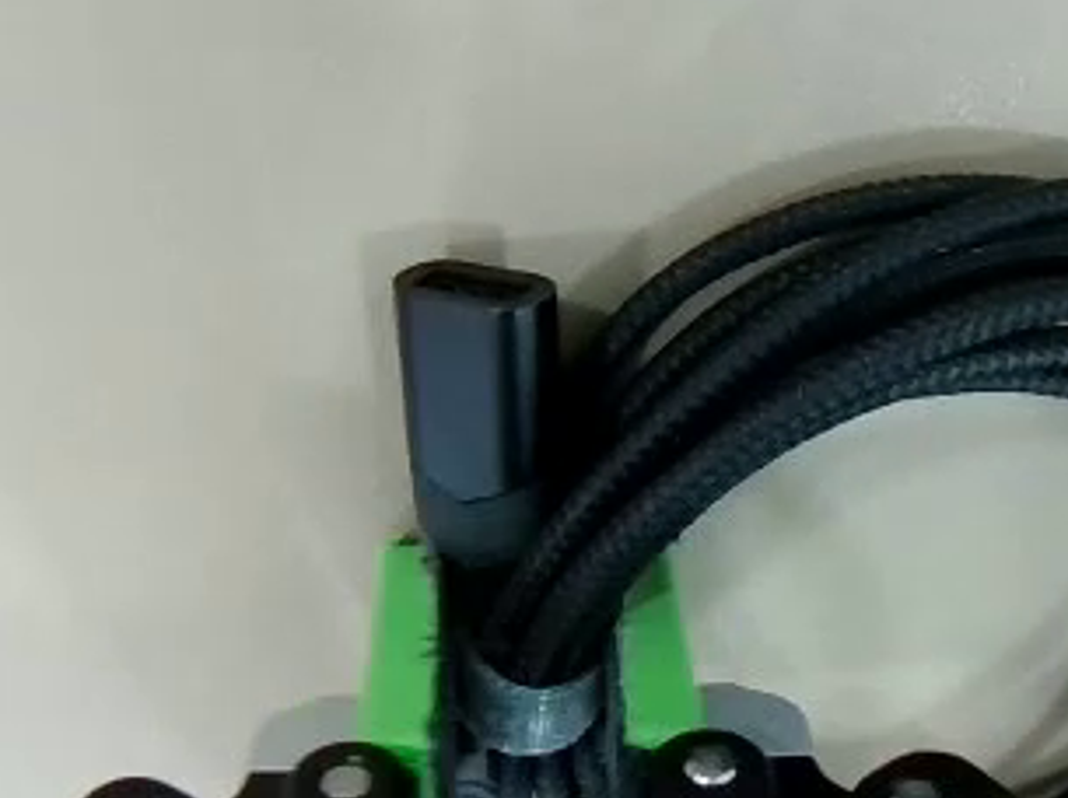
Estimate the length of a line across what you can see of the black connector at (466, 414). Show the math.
True size ≈ 1.5 cm
Opposite edges: (407, 414), (555, 414)
Size in the image = 555 − 407 = 148 px
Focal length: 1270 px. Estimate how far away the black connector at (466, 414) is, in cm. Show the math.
Distance from the camera = focal length × true size ÷ size in the image = 1270 × 1.5 ÷ 148 = 12.9 cm
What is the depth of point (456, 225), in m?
0.139
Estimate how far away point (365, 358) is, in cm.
14.4
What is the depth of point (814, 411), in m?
0.127
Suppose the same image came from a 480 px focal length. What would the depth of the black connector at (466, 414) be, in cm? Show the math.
Distance from the camera = focal length × true size ÷ size in the image = 480 × 1.5 ÷ 148 = 4.9 cm
